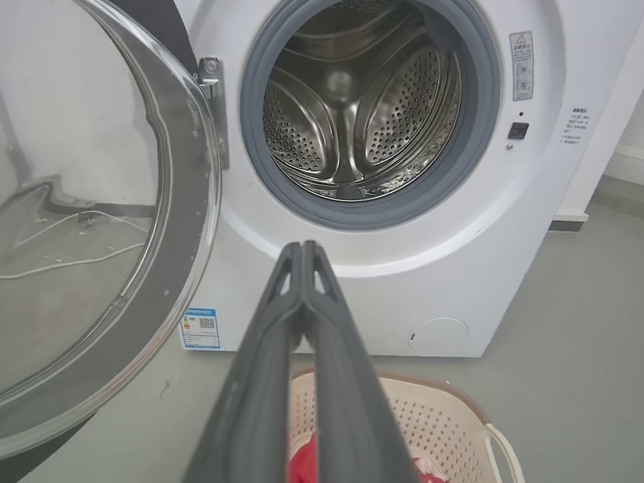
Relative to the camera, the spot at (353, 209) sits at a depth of 20.7 in.
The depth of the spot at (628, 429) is 24.1 in.
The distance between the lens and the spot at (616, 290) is 37.8 in.
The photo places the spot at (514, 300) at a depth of 35.0 in.
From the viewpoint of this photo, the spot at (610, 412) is 25.2 in away.
